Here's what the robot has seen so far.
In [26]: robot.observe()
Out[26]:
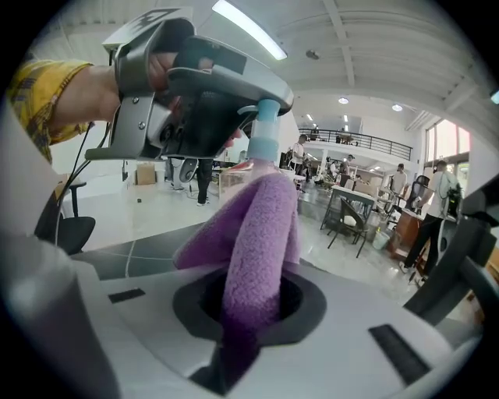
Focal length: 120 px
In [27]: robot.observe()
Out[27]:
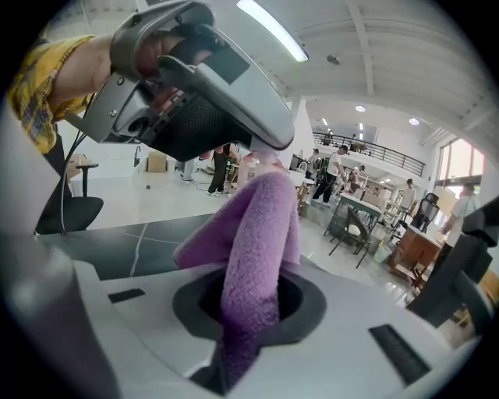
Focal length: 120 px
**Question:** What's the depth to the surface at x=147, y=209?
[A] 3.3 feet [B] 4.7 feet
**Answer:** [B]

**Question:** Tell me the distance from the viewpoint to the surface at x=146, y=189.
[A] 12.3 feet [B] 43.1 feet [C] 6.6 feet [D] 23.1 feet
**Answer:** [C]

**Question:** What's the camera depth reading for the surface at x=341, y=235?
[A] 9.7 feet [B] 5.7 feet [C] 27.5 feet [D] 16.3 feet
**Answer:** [B]

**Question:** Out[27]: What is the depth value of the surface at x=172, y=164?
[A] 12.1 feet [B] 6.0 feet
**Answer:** [A]

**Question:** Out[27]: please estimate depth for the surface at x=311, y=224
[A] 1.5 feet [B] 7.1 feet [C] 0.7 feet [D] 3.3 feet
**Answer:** [B]

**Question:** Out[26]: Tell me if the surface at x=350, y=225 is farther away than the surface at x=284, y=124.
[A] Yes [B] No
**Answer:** [B]

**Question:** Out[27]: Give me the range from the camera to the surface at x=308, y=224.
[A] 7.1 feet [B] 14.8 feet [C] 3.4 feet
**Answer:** [A]

